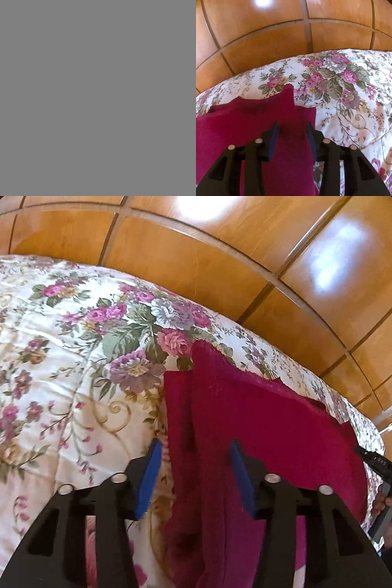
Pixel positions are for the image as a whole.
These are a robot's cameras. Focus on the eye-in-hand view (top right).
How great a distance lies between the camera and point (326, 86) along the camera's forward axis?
8.60 inches

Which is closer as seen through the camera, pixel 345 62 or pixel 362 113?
pixel 362 113

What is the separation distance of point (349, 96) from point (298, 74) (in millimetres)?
150

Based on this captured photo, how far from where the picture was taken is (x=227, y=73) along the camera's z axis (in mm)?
381

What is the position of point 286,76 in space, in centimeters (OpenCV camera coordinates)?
(-2.1, -6.0, 25.5)

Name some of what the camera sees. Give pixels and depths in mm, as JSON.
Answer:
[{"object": "wardrobe", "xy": [261, 37], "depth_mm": 298}, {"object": "garment", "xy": [238, 123], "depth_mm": 154}]

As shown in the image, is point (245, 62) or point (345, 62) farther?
point (245, 62)

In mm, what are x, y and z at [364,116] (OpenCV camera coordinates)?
(151, 37, 152)

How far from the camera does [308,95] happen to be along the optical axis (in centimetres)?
20.9

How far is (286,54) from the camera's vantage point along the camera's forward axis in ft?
1.237

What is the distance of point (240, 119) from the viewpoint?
0.163 m

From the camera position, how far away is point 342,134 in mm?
142

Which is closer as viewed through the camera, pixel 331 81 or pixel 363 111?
pixel 363 111

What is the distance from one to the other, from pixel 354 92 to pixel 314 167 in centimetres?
19.1

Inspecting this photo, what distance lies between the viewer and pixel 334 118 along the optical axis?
0.541 ft

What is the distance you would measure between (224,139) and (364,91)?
13.60 inches

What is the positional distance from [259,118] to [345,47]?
1.571 ft

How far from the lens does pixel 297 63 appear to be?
0.285 meters
